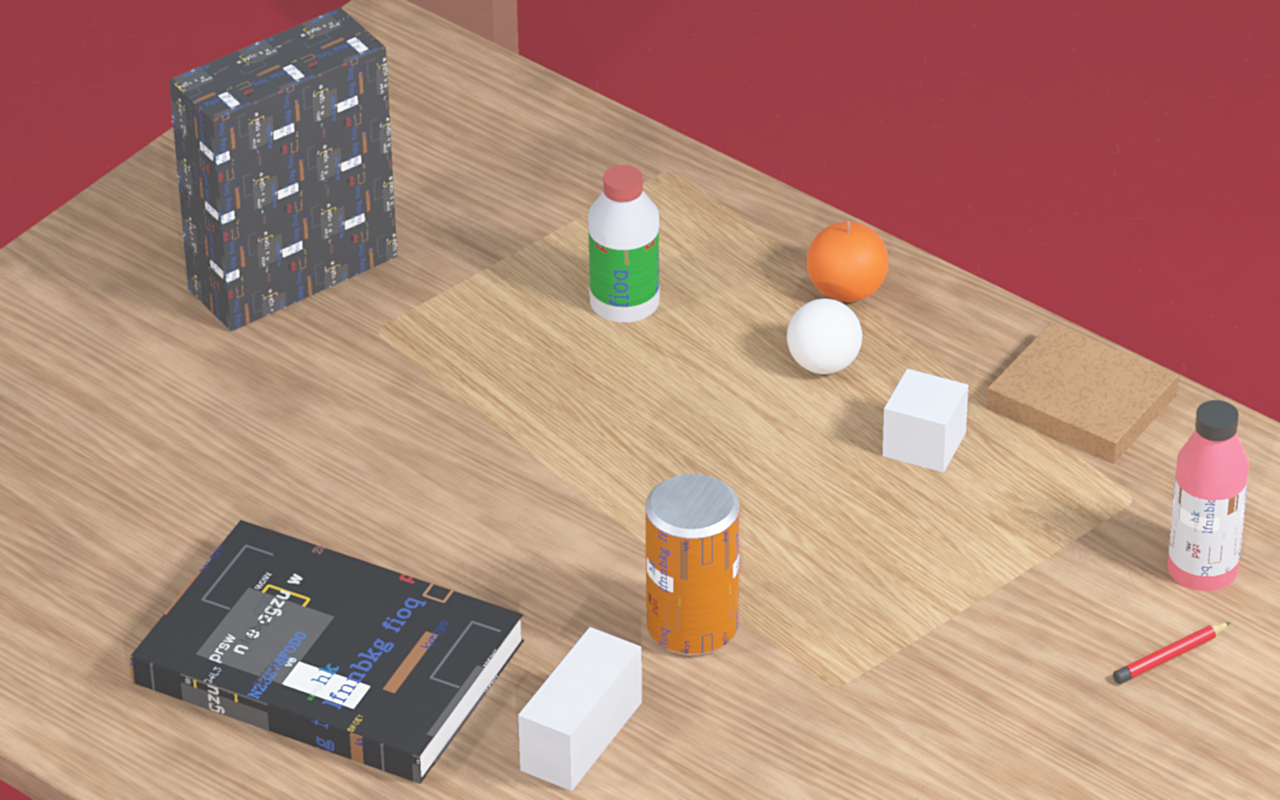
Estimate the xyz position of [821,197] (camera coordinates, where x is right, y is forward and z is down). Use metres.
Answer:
(0.201, 5.288, -0.224)

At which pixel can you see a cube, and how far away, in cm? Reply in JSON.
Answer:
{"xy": [925, 420], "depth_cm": 352.2}

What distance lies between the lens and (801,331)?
3.601 m

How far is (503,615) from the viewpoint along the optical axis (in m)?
3.398

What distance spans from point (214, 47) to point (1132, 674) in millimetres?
2367

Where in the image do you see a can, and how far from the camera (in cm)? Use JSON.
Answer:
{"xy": [692, 564], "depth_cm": 334.0}

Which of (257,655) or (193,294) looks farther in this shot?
(193,294)

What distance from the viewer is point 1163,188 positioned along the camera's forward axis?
17.373ft

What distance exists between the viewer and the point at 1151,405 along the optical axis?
357.3 cm

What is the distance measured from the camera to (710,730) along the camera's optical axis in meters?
3.347

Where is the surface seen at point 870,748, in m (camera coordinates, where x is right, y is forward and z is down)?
(0.161, 3.333, 0.243)

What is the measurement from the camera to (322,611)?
11.165 ft

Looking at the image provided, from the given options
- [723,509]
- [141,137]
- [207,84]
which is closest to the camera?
[723,509]

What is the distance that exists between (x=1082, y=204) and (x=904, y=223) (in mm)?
200

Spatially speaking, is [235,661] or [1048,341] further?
[1048,341]

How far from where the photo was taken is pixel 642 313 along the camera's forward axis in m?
3.681

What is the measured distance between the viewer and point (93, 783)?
3313mm

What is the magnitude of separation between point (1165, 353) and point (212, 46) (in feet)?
3.904

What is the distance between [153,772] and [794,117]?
87.25 inches
